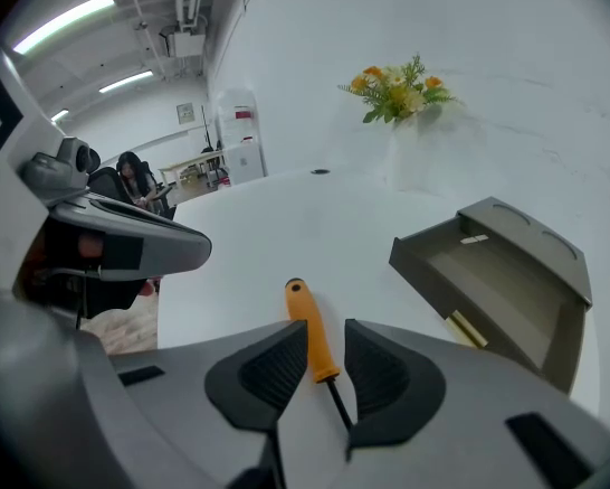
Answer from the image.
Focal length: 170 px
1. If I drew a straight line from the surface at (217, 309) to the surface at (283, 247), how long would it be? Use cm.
approx. 12 cm
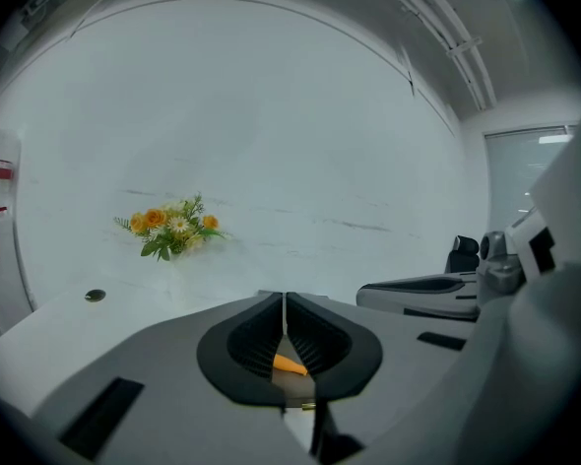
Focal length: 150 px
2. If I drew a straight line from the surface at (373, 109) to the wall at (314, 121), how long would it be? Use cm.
approx. 36 cm
